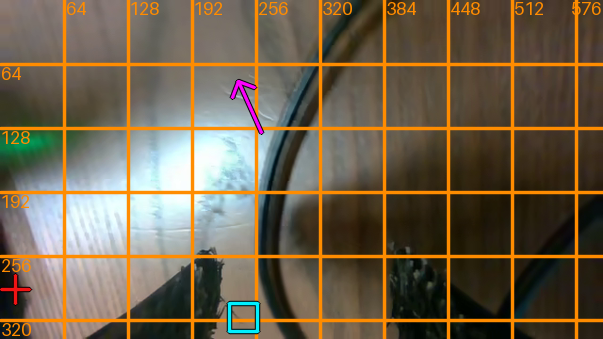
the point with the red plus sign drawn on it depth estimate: 7.0 inches
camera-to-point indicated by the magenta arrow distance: 4.3 inches
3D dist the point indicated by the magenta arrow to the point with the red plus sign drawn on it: 7.5 inches
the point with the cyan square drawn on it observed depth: 5.2 inches
